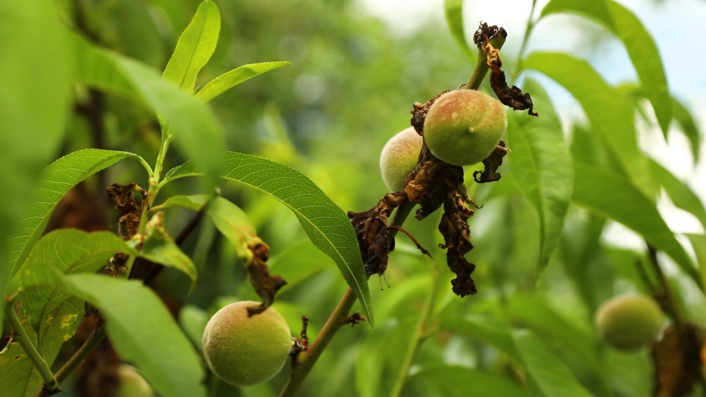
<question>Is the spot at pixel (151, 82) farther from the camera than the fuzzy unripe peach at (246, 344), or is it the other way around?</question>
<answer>the fuzzy unripe peach at (246, 344)</answer>
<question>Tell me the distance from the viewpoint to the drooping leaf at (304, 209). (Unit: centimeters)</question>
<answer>approximately 37.3 cm</answer>
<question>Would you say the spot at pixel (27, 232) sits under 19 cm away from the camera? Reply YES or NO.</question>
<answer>NO</answer>
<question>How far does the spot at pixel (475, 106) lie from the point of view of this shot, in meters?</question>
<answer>approximately 0.372 m</answer>
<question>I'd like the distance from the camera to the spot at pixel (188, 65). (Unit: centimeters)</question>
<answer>approximately 38.6 cm</answer>
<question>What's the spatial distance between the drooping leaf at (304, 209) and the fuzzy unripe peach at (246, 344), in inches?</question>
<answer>approximately 2.3 in</answer>
